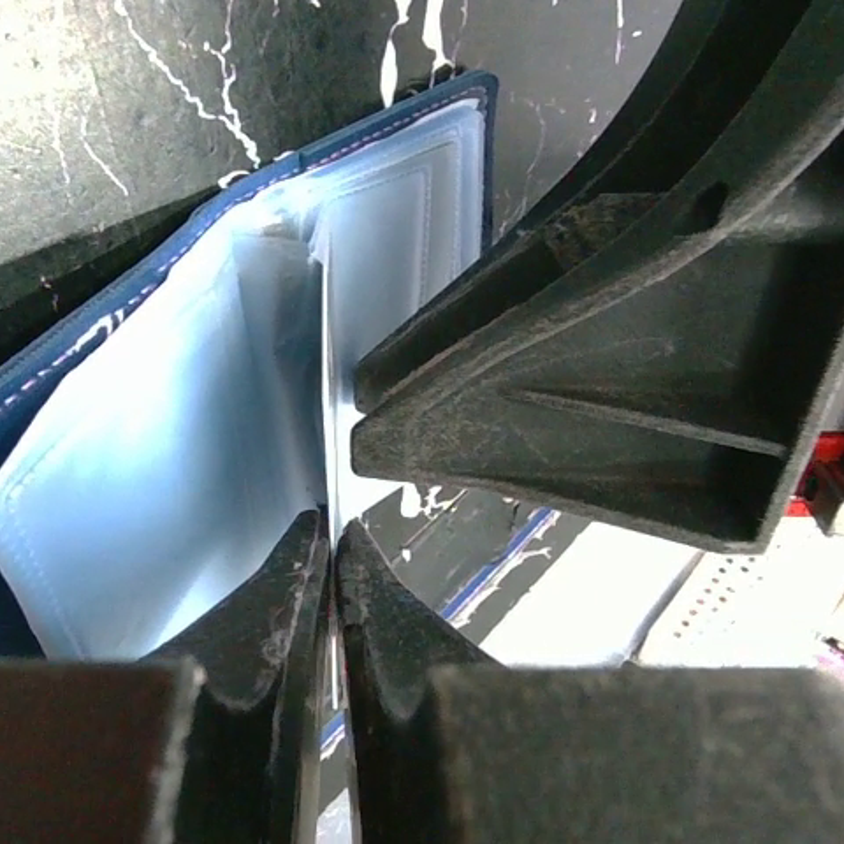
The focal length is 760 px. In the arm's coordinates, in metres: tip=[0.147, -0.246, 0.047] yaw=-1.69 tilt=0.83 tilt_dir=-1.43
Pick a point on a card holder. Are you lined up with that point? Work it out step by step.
Card holder: pixel (166, 443)
Spot straight below the gripper: (250, 464)
Offset right in the picture ≈ -0.018 m
Offset up in the picture ≈ 0.016 m
Picture right, in the arm's axes = (cos(yaw), sin(yaw)) = (cos(-1.69), sin(-1.69)) = (-0.119, -0.993)
Picture up, in the arm's axes = (-sin(yaw), cos(yaw)) = (0.993, -0.119)
Move = offset right × picture right + offset up × picture up = -0.018 × (-0.119, -0.993) + 0.016 × (0.993, -0.119) = (0.018, 0.016) m
New position = tip + move = (0.147, -0.246) + (0.018, 0.016) = (0.165, -0.230) m
Length of the move = √(0.018² + 0.016²) = 0.024 m
Lined up (within 0.02 m)? 0.024 ≥ 0.02, so no
